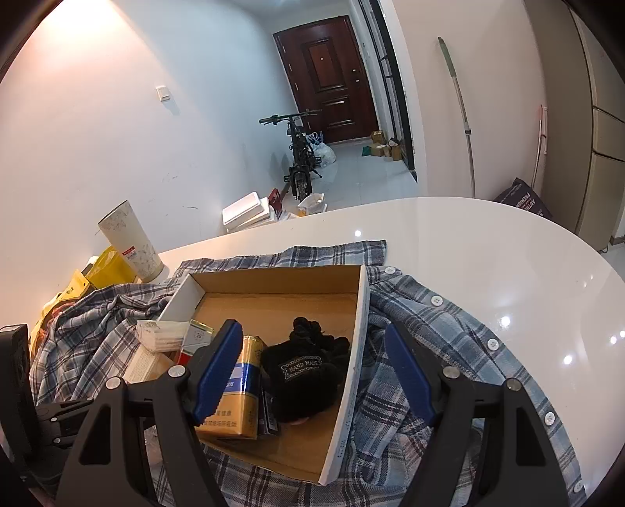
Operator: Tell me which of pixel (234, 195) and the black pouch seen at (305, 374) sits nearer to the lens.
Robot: the black pouch seen at (305, 374)
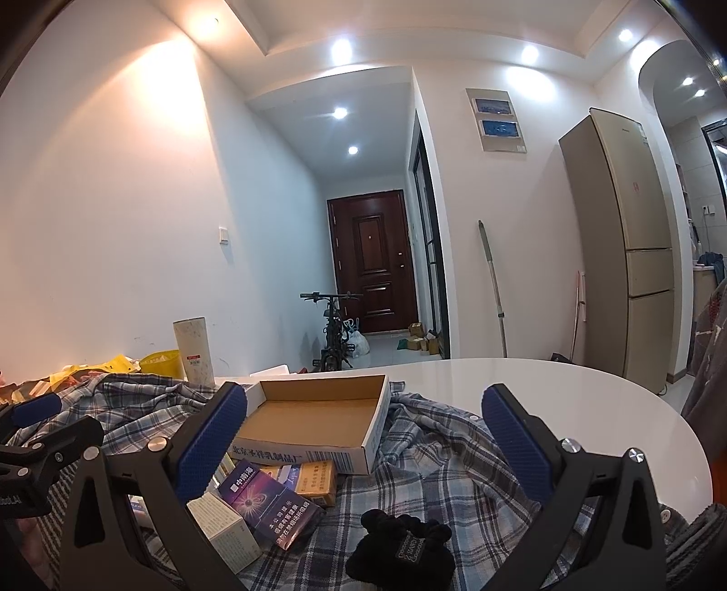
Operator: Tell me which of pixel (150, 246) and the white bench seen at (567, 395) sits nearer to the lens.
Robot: the white bench seen at (567, 395)
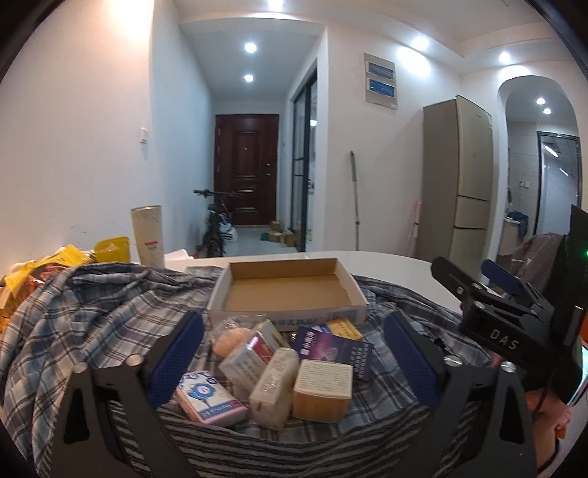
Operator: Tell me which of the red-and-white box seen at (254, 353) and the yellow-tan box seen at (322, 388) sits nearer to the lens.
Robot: the yellow-tan box
